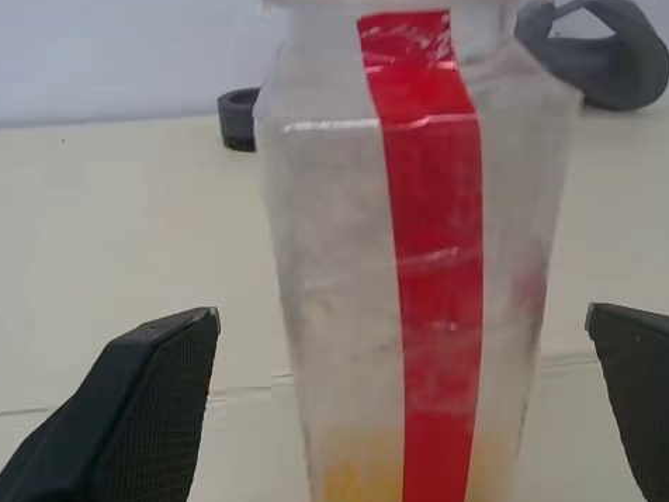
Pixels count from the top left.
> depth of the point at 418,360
8.8 centimeters.
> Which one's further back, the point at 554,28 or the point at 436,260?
The point at 554,28.
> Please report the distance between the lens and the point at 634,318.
8.5 centimeters.
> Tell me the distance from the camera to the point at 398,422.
9.1 centimeters.
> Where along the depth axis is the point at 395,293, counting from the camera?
8.4 centimeters.
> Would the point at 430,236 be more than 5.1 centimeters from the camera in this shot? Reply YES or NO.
YES.
